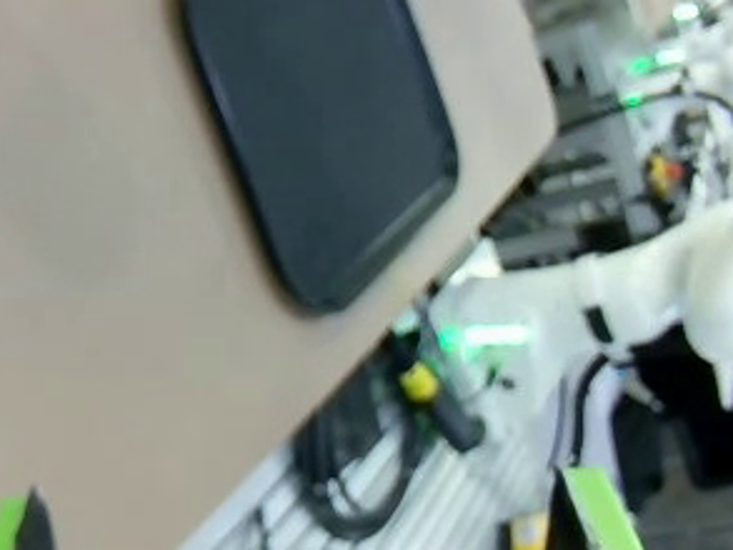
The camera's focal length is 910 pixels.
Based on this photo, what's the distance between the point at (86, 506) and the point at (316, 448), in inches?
Approximately 16.2 inches.
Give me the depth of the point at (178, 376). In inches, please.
It's 20.6 inches away.
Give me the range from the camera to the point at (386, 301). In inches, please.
Estimated at 27.6 inches.
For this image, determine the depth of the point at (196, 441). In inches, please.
Roughly 20.7 inches from the viewpoint.
